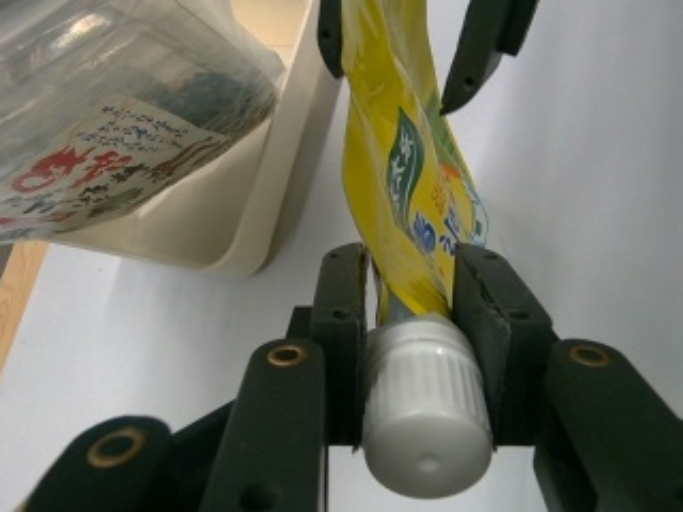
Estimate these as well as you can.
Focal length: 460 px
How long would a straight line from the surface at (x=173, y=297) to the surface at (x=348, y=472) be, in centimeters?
Straight line: 17.0 centimeters.
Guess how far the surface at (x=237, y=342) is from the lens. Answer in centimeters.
It's about 30.8 centimeters away.
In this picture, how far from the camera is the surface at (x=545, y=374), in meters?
0.071 meters from the camera.
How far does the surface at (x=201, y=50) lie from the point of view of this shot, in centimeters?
Roughly 18.7 centimeters.
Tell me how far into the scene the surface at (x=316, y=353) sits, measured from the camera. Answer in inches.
The camera is 2.9 inches from the surface at (x=316, y=353).
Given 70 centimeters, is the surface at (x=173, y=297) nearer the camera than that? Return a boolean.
True
